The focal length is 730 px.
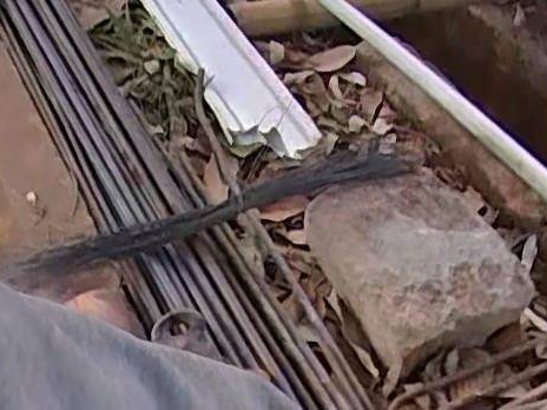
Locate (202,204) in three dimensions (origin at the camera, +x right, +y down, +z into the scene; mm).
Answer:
(-74, -1, 754)

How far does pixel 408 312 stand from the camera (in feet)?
2.175

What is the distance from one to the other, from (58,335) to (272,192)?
1.808 feet

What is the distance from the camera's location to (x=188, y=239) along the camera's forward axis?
0.698 metres

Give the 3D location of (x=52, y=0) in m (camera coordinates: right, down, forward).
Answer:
(-0.269, -0.249, 0.881)

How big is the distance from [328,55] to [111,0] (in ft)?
0.998

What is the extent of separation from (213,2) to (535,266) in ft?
1.575

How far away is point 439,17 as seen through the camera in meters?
0.998

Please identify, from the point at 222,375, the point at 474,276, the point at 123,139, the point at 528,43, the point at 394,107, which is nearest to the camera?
the point at 222,375

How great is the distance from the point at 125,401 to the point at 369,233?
0.451m

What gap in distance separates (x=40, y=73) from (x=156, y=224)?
270 mm

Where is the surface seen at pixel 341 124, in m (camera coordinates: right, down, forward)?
(0.079, -0.094, 0.845)

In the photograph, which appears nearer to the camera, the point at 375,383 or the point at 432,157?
the point at 375,383

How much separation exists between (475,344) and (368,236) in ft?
0.484

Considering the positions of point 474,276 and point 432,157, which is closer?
point 474,276

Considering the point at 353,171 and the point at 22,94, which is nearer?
the point at 353,171

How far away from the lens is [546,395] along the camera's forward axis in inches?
24.44

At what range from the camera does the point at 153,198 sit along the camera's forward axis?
72.5 centimetres

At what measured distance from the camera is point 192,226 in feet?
2.251

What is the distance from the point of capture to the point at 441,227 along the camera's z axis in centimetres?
70.8

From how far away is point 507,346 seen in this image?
0.700 meters

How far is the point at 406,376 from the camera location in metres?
0.681

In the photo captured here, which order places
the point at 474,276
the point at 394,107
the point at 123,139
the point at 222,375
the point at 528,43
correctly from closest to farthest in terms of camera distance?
the point at 222,375, the point at 474,276, the point at 123,139, the point at 394,107, the point at 528,43
